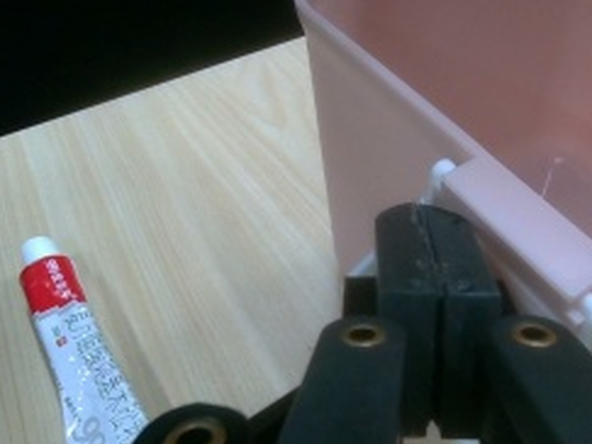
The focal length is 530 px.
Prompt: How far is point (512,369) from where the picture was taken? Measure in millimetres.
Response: 60 millimetres

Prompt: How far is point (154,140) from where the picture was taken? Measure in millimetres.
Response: 307 millimetres

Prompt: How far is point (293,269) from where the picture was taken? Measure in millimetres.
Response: 239 millimetres

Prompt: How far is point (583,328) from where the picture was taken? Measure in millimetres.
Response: 70 millimetres

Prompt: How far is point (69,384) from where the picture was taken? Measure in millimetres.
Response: 204 millimetres

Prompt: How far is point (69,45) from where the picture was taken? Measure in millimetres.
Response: 367 millimetres

